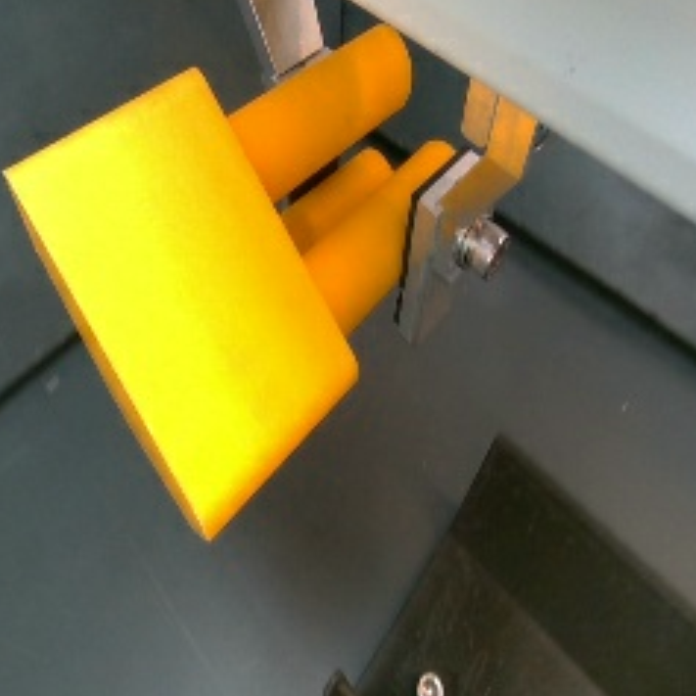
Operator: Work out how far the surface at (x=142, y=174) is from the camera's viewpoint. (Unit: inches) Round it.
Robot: It's about 4 inches away.
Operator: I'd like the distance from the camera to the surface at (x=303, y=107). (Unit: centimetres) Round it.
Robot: Maybe 12 centimetres.
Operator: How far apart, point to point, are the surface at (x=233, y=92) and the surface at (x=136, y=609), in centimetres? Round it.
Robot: It comes to 24 centimetres.
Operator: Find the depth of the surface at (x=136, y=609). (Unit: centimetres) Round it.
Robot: Approximately 20 centimetres.
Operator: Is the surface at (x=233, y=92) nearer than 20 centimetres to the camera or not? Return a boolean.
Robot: False
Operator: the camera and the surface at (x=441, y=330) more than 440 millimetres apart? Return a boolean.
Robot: False
